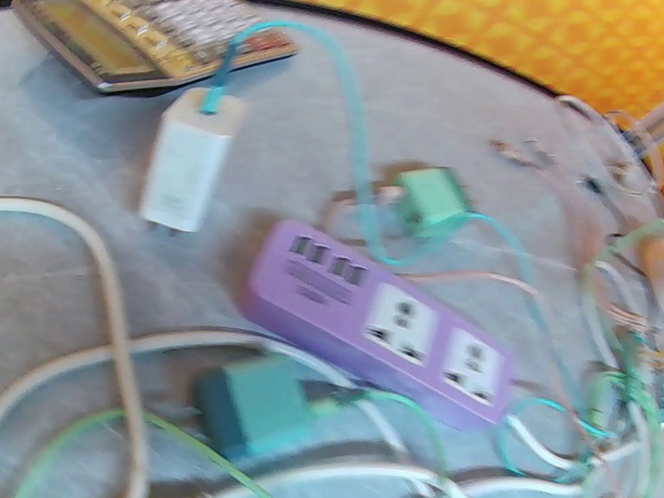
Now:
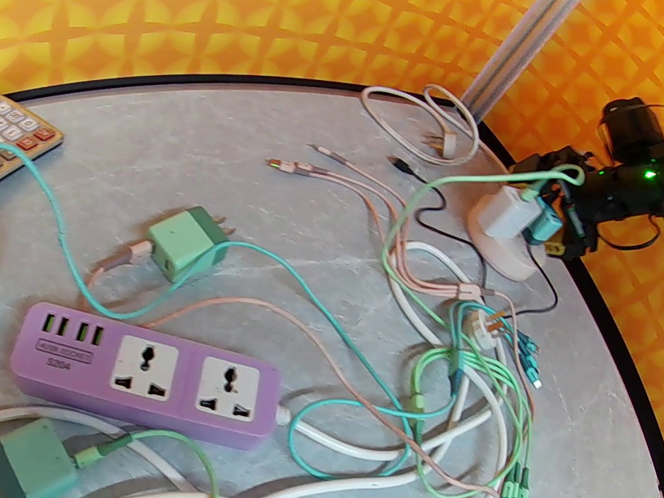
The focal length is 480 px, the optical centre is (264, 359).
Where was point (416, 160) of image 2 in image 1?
[605, 182]
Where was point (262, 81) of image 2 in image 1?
[473, 57]
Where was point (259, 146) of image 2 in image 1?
[481, 123]
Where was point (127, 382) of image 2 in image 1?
[381, 335]
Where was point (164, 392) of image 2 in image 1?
[417, 355]
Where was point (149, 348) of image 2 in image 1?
[403, 303]
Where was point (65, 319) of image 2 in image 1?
[322, 246]
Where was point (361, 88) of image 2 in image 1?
[556, 93]
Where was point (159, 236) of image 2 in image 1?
[413, 185]
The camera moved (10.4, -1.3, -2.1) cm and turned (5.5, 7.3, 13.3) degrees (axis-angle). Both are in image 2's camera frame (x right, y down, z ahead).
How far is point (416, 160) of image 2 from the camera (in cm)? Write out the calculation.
In image 1: (605, 182)
Lens distortion: too large to triangulate
Depth by eye: about 49.3 cm
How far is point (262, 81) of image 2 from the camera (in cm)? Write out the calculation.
In image 1: (473, 57)
Lens distortion: too large to triangulate
Depth by eye: about 47.4 cm
